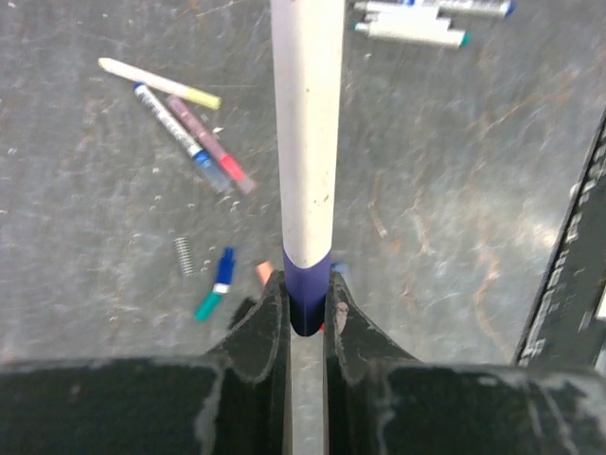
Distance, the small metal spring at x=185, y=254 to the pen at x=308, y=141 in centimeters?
31.8 centimeters
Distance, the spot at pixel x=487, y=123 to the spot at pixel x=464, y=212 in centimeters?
8.6 centimeters
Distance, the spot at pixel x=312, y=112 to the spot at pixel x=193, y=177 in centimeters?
32.8 centimeters
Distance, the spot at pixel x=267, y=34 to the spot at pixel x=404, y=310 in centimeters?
29.1 centimeters
